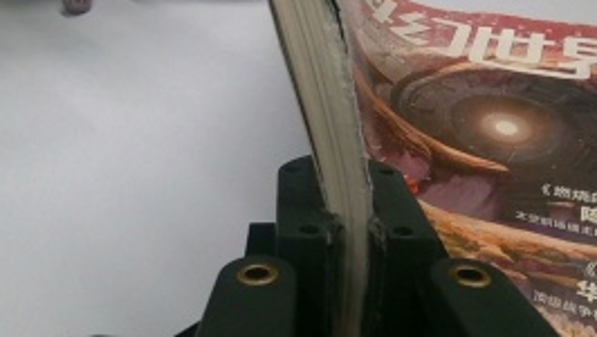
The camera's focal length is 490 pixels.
Along the viewing direction, how far away is the magazine at <517, 138> in millimetres? Leave out the unit.

202

How far does the spot at <79, 234> lie from the point of view of this shot in millimetres? Leave out the unit.

172

The spot at <115, 299> and the spot at <429, 41>: which is further from the camera?

spot at <429, 41>

At what distance from the camera does the spot at <542, 162> appear in millimetres? Leave out the unit.

192

